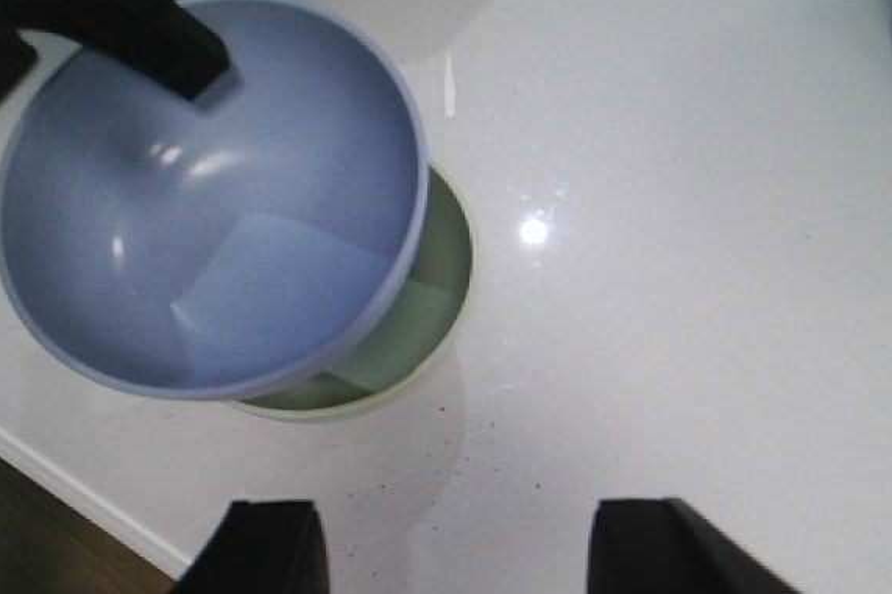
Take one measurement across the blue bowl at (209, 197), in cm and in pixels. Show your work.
True size ≈ 13.7 cm
Edge pixels: (10, 299), (416, 111)
Apparent size = √((416 − 10)² + (299 − 111)²) = 447 px
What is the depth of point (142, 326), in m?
0.28
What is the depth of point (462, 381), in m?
0.35
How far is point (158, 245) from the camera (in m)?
0.29
